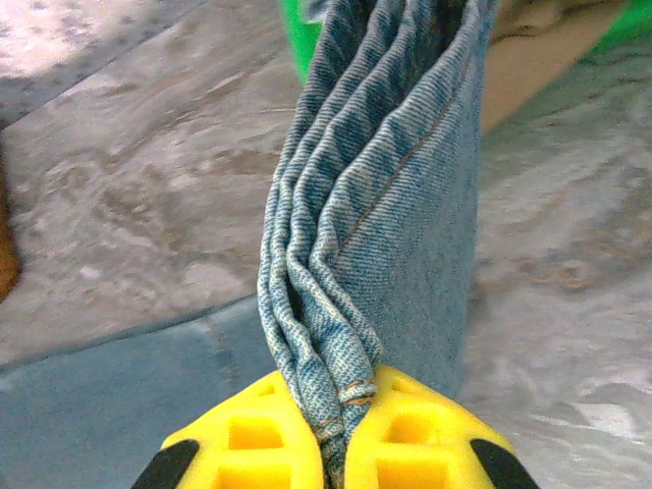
Quick one: depth of pixel (282, 262)? I need it in centimeters.
8.4 cm
Find which of pixel (614, 126) and pixel (95, 401) lies farther from the camera.
pixel (95, 401)
Is pixel (122, 60) in front of pixel (543, 42), as seen from the camera? (Y/N)
N
